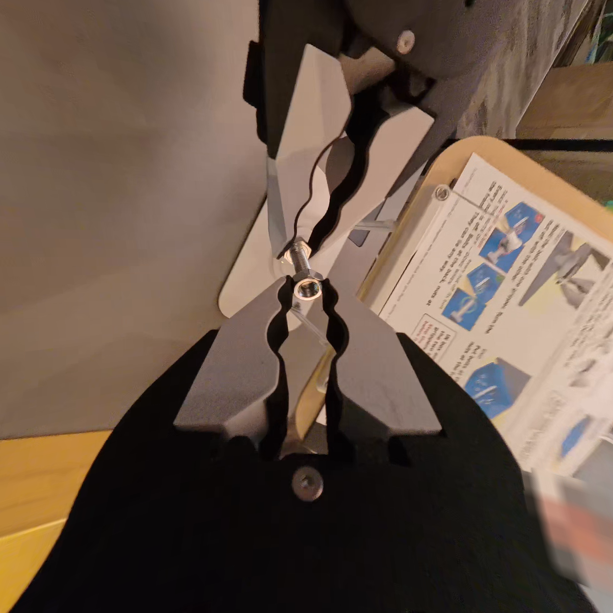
pixel x=608, y=375 camera range	27.7 centimeters
pixel x=107, y=609 range from camera	3.6 centimeters
pixel x=414, y=223 distance from viewpoint	22.0 centimeters
viewer distance to pixel x=29, y=131	17.2 centimeters
pixel x=237, y=388 depth (from camera)	7.3 centimeters
pixel x=599, y=356 range from camera	26.3 centimeters
